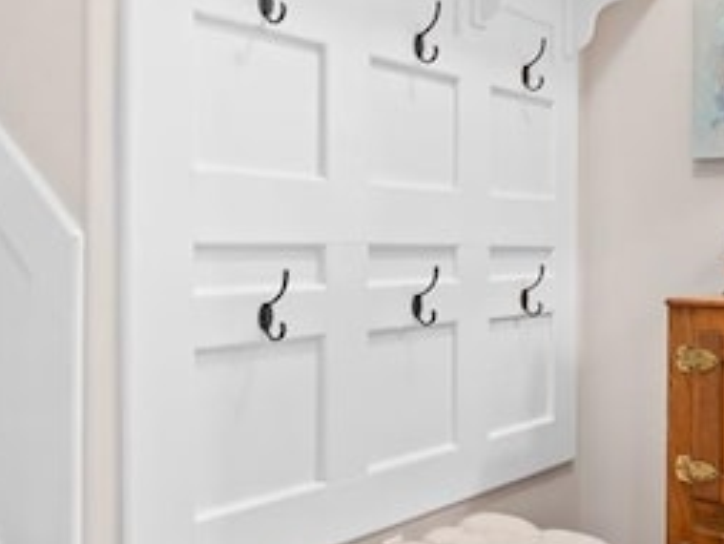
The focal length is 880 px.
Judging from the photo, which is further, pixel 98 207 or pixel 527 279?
pixel 527 279

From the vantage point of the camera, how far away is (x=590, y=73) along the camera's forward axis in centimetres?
296

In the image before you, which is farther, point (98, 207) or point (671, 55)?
point (671, 55)

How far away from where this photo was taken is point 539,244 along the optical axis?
8.95 ft

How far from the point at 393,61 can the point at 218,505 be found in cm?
112

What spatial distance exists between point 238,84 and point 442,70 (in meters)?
0.72

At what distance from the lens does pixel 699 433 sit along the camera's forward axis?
2.25 m

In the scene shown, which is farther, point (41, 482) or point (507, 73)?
point (507, 73)

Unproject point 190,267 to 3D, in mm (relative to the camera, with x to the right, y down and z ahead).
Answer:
(-330, -9, 1667)

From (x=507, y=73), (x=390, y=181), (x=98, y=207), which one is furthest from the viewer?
(x=507, y=73)

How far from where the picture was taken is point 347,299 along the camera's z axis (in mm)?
2032

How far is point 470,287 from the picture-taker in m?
2.44

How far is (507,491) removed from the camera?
2.65 metres

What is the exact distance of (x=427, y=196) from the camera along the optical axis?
228 centimetres

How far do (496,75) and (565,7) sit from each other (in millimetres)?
423

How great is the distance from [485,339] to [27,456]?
1.34 metres

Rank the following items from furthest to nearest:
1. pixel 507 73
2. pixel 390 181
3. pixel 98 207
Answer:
pixel 507 73 → pixel 390 181 → pixel 98 207

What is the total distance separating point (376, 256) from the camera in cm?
213

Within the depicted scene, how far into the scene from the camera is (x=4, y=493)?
164 centimetres

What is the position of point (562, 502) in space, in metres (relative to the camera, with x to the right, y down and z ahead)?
(0.64, 0.74, 2.91)

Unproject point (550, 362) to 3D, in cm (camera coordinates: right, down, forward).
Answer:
(58, 28, 281)

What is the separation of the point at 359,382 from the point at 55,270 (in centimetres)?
82

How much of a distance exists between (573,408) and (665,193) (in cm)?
74
